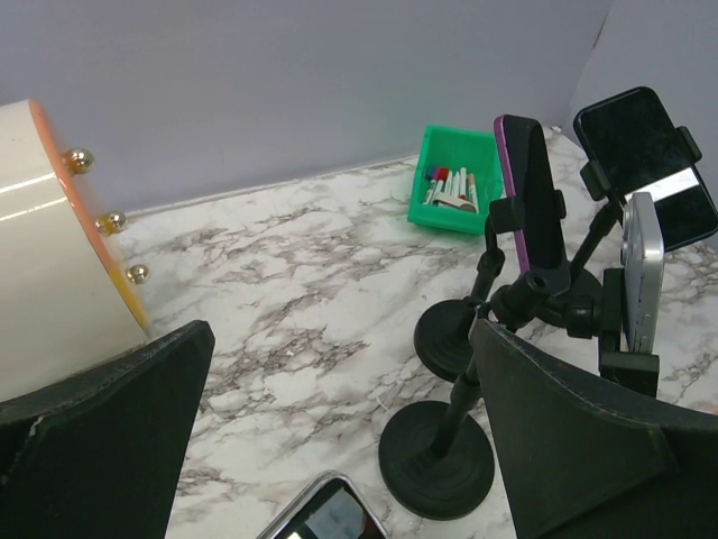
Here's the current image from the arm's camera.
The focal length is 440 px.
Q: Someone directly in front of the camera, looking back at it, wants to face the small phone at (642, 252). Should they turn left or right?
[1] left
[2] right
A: 1
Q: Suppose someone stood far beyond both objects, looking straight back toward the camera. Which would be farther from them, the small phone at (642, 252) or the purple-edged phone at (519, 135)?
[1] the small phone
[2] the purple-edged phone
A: 1
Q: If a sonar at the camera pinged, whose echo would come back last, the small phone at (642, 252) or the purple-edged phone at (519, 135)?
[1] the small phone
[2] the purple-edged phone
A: 2
